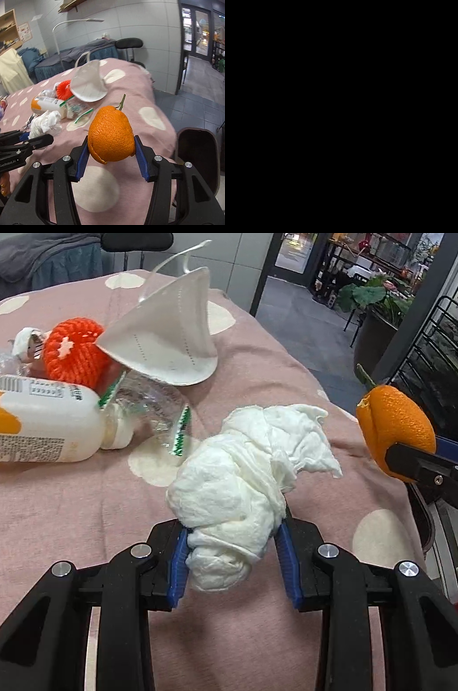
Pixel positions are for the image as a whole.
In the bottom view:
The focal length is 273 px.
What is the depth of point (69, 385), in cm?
17.2
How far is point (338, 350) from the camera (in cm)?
243.5
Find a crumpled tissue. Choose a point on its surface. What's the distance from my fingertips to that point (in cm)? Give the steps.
Where the fingertips would meet: pixel (236, 503), depth ≈ 13.1 cm
Crumpled tissue: pixel (244, 480), depth ≈ 9.7 cm
Ahead = object depth - fingertip depth = 9.7 - 13.1 = -3.4 cm
Right of the fingertips ≈ 0.3 cm
Down from the fingertips ≈ -1.8 cm
Straight-line distance = √(ahead² + right² + down²) = √((-3.4)² + 0.3² + (-1.8)²) = 3.9 cm
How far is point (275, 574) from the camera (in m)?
0.134
